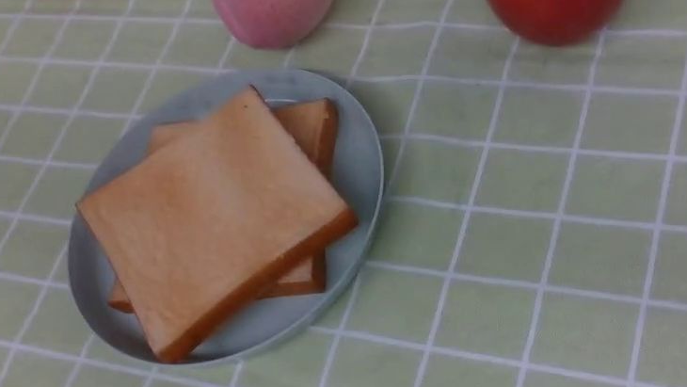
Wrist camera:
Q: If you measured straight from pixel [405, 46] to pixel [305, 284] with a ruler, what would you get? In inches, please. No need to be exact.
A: Approximately 7 inches.
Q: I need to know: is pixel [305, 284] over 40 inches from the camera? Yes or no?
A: No.
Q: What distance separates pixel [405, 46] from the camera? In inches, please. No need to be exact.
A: Estimated at 20 inches.
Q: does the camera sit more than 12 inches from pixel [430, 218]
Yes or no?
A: Yes.
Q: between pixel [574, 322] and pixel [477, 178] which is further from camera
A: My answer is pixel [477, 178].
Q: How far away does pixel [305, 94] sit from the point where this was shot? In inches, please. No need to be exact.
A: Pixel [305, 94] sits about 20 inches away.
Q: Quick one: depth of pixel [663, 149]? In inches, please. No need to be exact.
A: 16 inches.
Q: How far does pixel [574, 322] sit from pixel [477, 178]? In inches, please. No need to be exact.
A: Somewhere around 4 inches.
